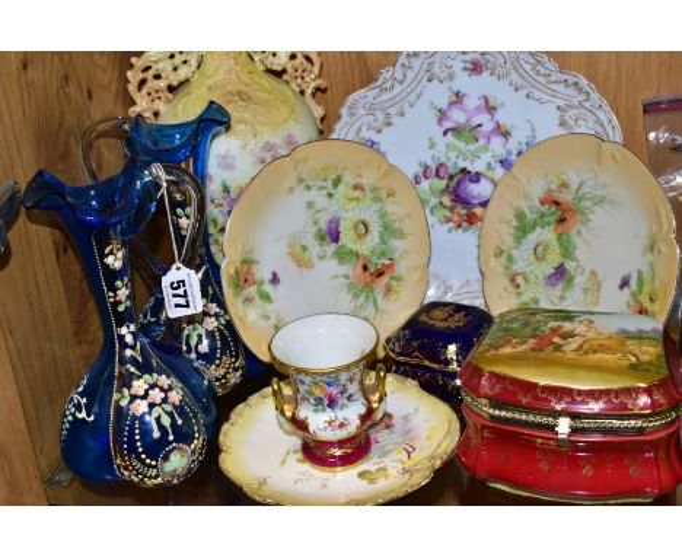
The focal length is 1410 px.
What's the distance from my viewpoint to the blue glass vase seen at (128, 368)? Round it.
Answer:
119 centimeters.
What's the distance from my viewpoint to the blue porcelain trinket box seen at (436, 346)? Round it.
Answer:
124 centimeters.
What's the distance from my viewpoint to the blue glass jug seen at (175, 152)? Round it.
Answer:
122 centimeters.
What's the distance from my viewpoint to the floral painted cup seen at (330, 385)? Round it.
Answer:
116 centimeters.
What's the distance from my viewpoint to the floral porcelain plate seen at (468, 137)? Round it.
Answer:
131 centimeters.
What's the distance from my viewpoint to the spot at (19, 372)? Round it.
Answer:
118 centimeters.
